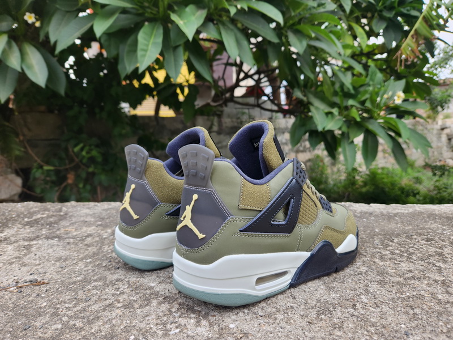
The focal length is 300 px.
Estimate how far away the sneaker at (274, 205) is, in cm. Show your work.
Edges: (175, 229), (358, 229)
Physical span parallel to the image plane ≈ 23.0 cm
Span in pixels = 358 - 175 = 183 px
Distance from the camera = focal length × physical span / span in pixels = 300 × 23.0 / 183 = 37.7 cm
